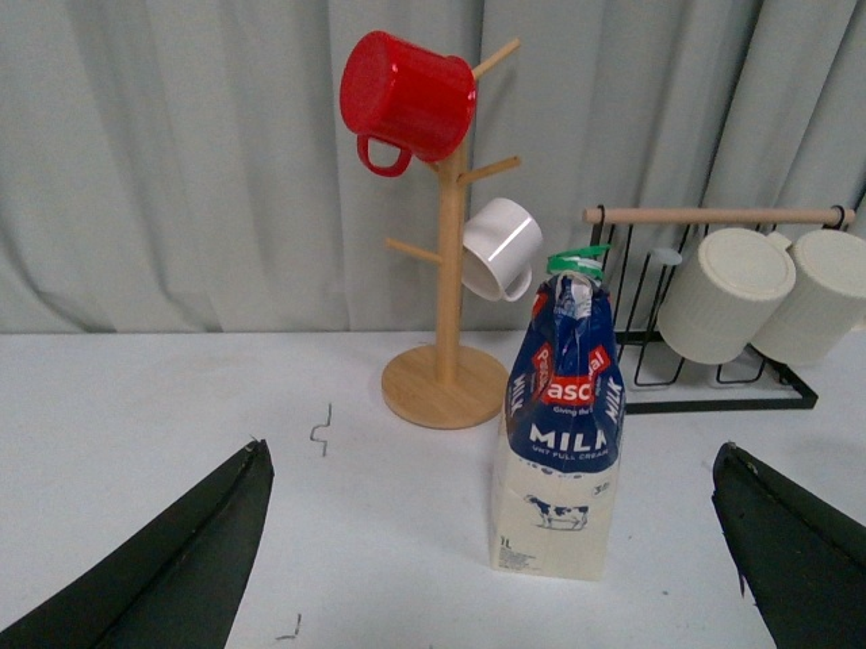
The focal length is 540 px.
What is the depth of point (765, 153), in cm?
51.4
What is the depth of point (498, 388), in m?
0.522
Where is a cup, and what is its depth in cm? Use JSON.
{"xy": [504, 237], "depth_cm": 47.1}
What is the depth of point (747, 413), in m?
0.518
